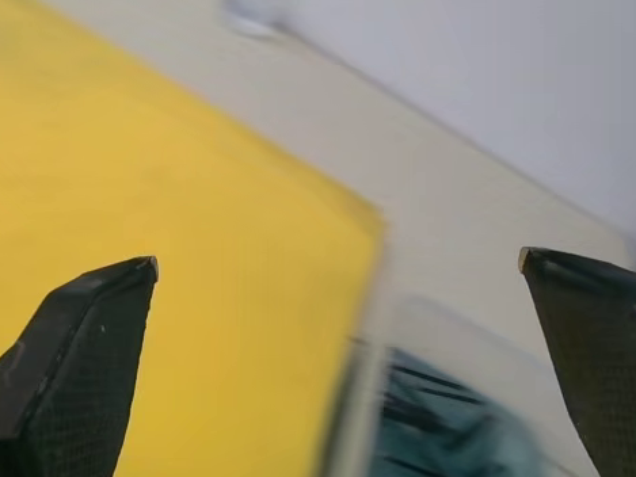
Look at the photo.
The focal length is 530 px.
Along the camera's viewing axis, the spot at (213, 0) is 593 mm out.
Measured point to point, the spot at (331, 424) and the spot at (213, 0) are 505 mm apart.
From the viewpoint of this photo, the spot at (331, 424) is 272 mm away.
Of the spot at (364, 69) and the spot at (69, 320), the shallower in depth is the spot at (69, 320).
